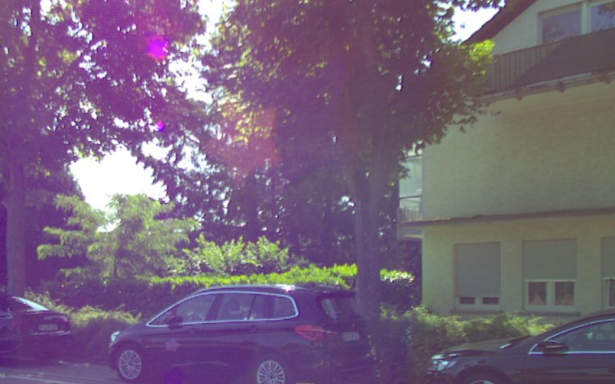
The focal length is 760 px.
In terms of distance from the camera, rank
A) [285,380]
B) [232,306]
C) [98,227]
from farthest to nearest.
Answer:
[98,227], [232,306], [285,380]

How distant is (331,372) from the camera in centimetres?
1042

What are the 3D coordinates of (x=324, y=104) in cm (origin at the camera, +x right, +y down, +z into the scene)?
(21, -136, 1270)

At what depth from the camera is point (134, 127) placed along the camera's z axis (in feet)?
62.8

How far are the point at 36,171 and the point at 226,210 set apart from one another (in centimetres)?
1697

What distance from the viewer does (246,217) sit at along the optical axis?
137 ft

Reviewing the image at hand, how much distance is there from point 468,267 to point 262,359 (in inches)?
433

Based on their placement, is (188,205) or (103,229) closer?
(103,229)

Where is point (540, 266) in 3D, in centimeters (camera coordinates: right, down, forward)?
(548, 181, 1972)

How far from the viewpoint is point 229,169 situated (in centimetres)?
3502

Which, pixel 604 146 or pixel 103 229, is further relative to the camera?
pixel 103 229

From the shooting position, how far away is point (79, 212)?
22687 millimetres

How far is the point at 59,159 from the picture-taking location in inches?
722

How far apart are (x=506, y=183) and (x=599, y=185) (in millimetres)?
2147

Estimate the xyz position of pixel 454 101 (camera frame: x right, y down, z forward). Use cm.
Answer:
(212, -129, 1223)

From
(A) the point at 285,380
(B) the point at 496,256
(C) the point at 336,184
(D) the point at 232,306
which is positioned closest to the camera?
(A) the point at 285,380

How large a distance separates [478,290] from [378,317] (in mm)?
7895

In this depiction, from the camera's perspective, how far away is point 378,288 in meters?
13.4

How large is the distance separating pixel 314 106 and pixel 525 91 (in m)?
8.05

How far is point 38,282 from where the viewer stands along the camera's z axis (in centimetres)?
2397

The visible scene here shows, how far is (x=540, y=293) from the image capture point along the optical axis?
65.2 ft

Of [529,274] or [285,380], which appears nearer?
[285,380]

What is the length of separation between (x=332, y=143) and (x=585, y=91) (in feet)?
25.3
